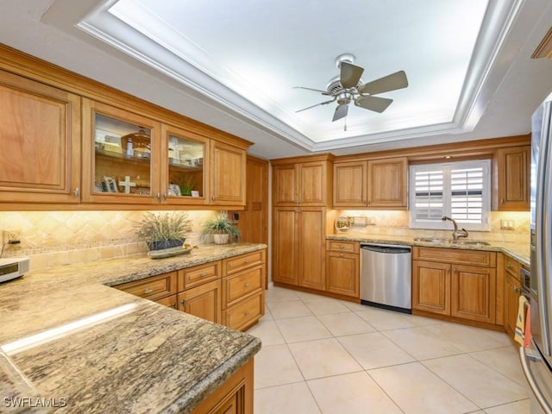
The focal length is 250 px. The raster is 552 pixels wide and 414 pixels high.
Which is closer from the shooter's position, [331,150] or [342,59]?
[342,59]

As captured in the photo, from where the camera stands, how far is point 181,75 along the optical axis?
173 centimetres

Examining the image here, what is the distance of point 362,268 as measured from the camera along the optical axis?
350 centimetres

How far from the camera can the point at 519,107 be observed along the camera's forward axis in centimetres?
210

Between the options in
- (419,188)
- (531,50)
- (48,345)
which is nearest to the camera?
(48,345)

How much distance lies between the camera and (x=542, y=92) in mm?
1825

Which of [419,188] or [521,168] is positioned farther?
[419,188]

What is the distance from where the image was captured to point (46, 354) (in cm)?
72

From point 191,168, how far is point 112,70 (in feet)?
3.46

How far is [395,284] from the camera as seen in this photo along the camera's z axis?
324cm

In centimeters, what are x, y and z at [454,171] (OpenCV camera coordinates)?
(249, -50, 342)

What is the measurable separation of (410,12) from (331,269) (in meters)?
3.15

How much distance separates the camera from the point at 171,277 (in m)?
1.91

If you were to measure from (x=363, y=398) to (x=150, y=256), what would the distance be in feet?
6.58

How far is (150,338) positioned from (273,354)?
182cm

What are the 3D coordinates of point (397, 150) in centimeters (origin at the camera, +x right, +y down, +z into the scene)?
(175, -81, 354)

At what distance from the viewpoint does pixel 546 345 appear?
0.86m

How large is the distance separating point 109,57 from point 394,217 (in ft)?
12.7

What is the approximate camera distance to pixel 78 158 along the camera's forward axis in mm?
1668

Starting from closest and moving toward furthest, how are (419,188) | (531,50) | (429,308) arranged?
(531,50) → (429,308) → (419,188)

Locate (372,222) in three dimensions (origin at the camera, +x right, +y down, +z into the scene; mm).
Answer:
(1580, 262, 4039)

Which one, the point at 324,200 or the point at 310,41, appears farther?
the point at 324,200

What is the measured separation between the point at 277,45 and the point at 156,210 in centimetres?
177
